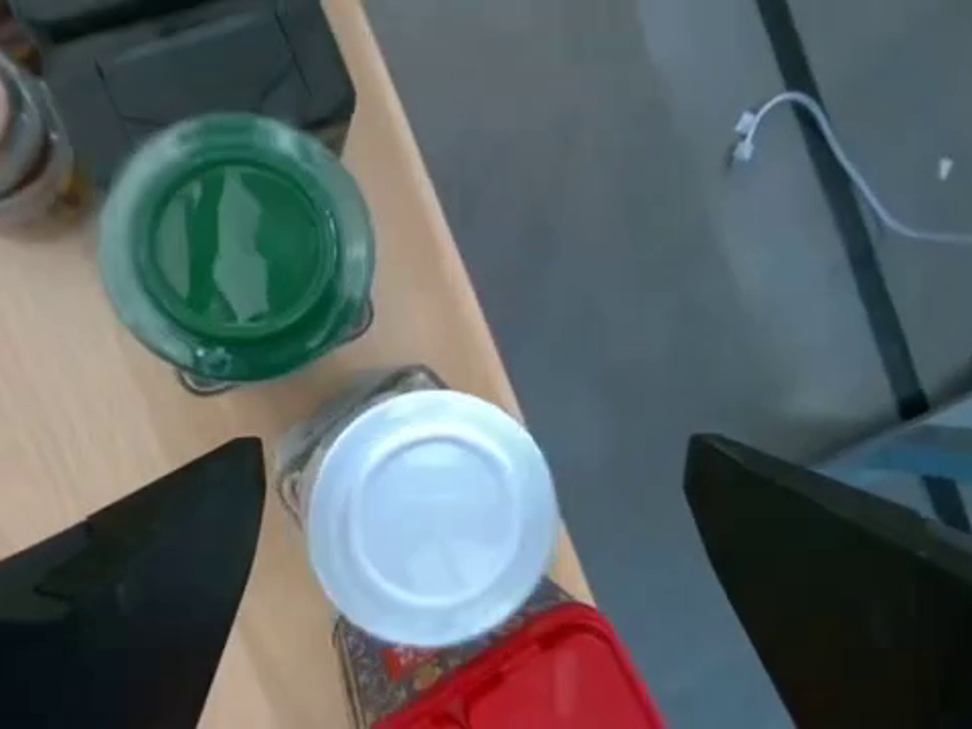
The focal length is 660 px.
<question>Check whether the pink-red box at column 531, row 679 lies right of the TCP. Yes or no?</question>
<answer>Yes</answer>
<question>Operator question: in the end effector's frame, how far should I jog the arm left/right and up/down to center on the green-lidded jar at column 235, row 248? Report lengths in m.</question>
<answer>Move 0.040 m left and 0.035 m up.</answer>
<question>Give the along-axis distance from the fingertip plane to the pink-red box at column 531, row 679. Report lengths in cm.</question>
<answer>It's 1.4 cm.</answer>
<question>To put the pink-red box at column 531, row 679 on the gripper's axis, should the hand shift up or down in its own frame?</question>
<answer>Move the gripper down.</answer>
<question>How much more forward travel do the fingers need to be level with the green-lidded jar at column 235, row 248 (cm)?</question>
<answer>1.0 cm.</answer>
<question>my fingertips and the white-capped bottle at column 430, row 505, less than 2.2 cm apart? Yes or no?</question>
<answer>Yes</answer>
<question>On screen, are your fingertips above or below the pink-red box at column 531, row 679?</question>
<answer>The fingertips appear above the pink-red box at column 531, row 679 in the photo.</answer>
